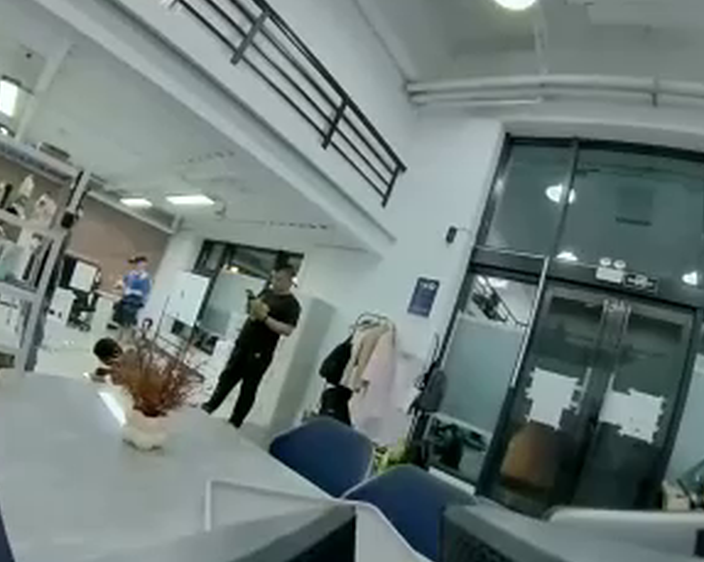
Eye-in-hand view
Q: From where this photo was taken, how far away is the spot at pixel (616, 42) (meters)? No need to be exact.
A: approximately 3.48 meters
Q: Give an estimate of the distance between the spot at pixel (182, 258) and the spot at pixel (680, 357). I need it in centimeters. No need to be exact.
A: approximately 754 centimeters
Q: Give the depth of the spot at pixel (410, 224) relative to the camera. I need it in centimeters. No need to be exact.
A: approximately 463 centimeters
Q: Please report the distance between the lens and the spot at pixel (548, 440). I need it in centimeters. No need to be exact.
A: approximately 316 centimeters
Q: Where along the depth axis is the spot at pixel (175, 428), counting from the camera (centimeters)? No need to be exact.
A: approximately 95 centimeters
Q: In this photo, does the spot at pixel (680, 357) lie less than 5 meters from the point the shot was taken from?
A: yes
